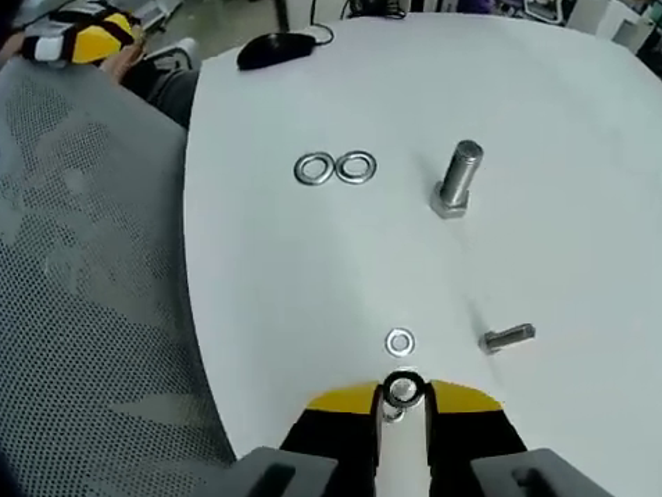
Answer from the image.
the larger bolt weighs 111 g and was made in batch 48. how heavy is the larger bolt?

the larger bolt weighs 111 g.

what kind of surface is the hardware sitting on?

a smooth white tabletop

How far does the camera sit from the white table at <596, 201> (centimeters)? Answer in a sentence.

Measured from the camera, the white table at <596, 201> is 20.5 cm away.

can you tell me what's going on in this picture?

a black and yellow gripper is reaching down over a white table with metal washers and bolts on it, next to a grey mesh surface.

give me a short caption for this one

a gripper working among scattered metal fasteners.

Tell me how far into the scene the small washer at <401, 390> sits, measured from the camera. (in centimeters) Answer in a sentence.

Seen from the camera, the small washer at <401, 390> lies at a depth of 12.2 cm.

